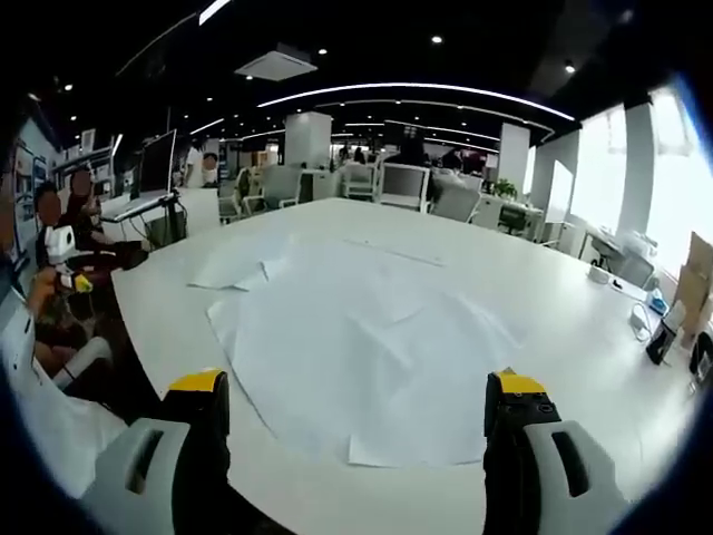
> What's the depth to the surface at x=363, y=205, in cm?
111.4
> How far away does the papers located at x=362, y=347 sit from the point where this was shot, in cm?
29.2
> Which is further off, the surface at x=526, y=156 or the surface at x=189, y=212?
surface at x=526, y=156
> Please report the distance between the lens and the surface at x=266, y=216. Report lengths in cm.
86.8
